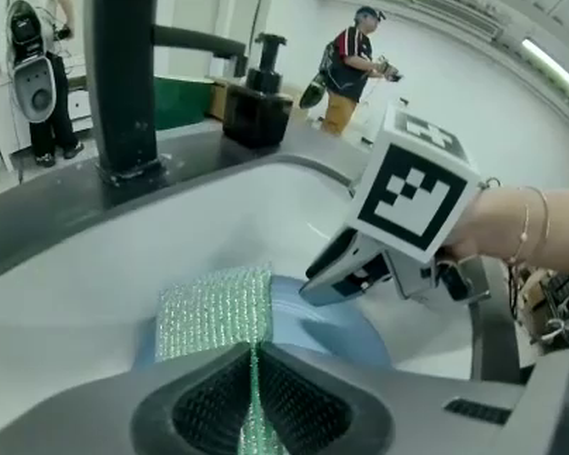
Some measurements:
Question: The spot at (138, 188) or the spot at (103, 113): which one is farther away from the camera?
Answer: spot at (138, 188)

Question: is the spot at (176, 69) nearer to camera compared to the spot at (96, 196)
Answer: No

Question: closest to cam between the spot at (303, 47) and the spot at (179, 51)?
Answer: spot at (179, 51)

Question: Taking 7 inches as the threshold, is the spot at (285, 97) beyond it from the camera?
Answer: Yes

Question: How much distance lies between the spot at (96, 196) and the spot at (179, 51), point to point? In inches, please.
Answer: 127.0

